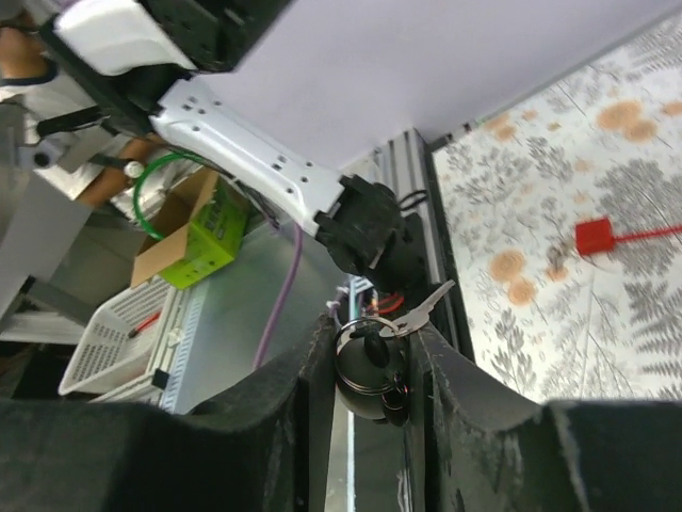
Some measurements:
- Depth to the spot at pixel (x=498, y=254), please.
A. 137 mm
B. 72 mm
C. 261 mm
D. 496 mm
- D
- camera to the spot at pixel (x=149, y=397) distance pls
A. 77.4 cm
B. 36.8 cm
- A
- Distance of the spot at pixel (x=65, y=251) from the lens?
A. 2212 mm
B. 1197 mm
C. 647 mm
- A
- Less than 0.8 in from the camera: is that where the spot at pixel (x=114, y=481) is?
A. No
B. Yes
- A
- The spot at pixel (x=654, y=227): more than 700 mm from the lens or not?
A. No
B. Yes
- A
